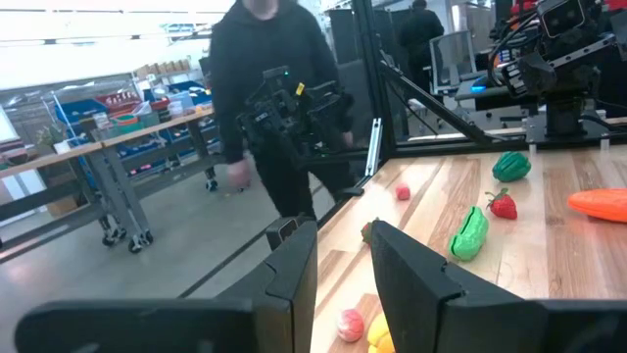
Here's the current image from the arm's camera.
Input: Which is horizontally closer to the image's right edge, the carrot or the red toy strawberry at [502, 205]?
Output: the carrot
Input: If the carrot and the red toy strawberry at [502, 205] traded places, would the carrot then be on the right or left of the red toy strawberry at [502, 205] in the photo?
Output: left
